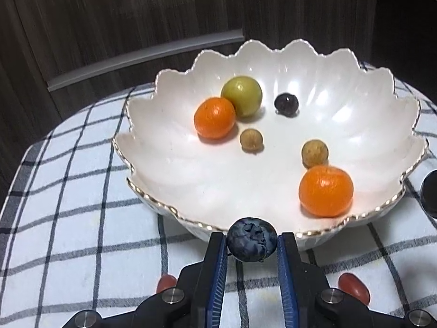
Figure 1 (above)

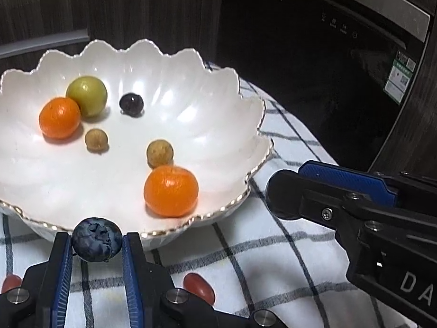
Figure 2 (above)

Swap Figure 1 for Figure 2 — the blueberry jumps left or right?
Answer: Left.
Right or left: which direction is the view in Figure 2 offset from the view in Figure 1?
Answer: Right.
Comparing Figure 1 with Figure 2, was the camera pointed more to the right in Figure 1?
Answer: No.
